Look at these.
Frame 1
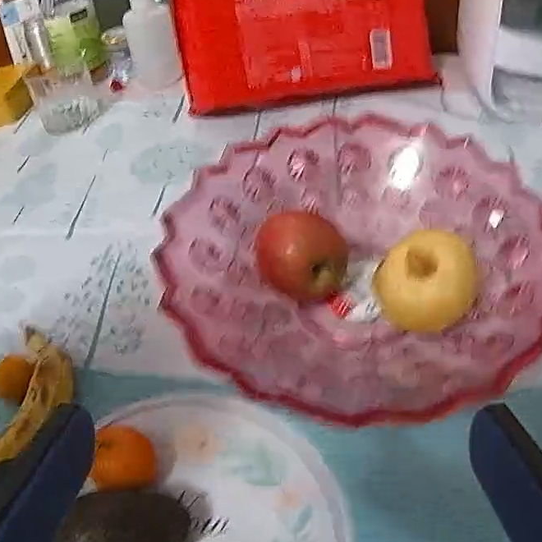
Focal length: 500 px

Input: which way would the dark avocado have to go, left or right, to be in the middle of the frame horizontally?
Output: right
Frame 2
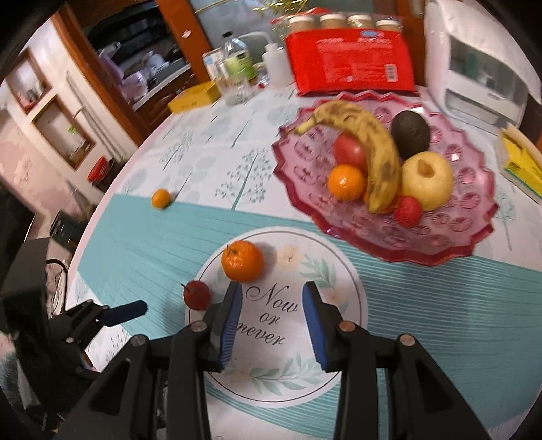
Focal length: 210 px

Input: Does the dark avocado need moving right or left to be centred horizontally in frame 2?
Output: left
